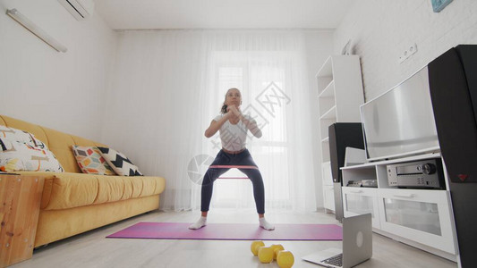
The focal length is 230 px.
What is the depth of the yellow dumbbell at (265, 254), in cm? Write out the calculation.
Endpoints: (265, 246), (265, 263)
True size ~ 7.9 cm
Apparent size = 263 - 246 = 17 px
Depth = focal length * true size / apparent size = 230 * 7.9 / 17 = 106.9 cm
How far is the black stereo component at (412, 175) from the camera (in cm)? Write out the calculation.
Endpoints: (387, 179), (443, 173)
True size ~ 31.4 cm
Apparent size = sqrt((443 - 387)**2 + (179 - 173)**2) = 56 px
Depth = focal length * true size / apparent size = 230 * 31.4 / 56 = 129.0 cm
